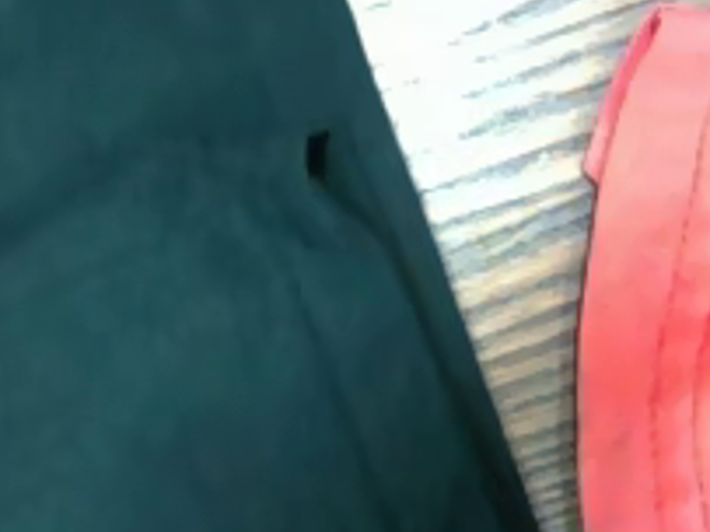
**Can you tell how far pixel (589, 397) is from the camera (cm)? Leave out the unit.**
19.7

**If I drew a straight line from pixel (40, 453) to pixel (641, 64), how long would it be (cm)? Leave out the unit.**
11.9

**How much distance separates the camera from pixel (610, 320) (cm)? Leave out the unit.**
19.6

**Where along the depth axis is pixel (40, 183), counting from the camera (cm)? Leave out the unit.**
20.0

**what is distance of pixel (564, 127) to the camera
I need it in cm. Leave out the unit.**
19.9

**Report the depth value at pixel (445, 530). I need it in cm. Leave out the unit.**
20.1

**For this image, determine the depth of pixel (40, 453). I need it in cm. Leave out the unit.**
20.1

